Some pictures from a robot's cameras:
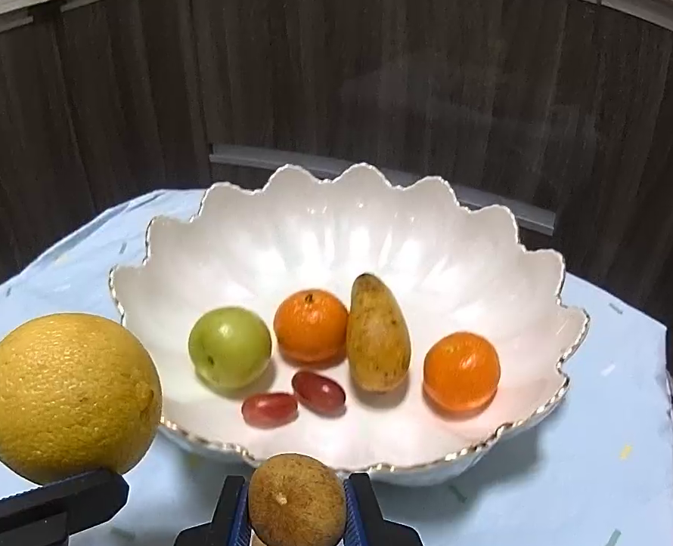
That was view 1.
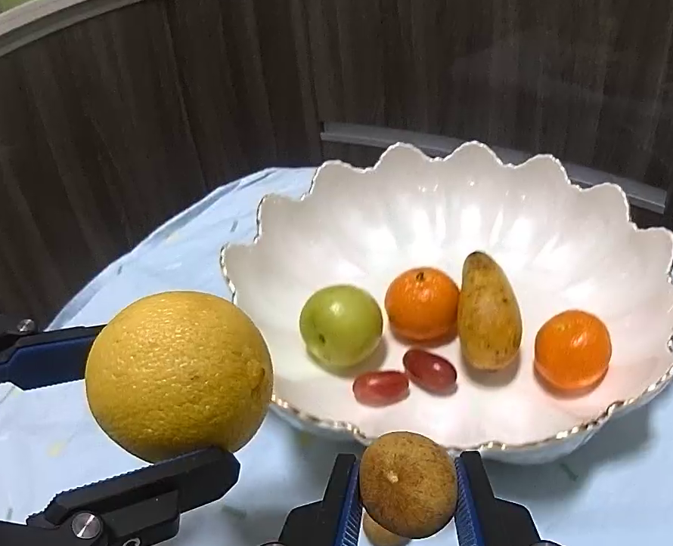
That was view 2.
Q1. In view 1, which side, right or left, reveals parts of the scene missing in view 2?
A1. Right.

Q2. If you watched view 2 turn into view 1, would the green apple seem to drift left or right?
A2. Left.

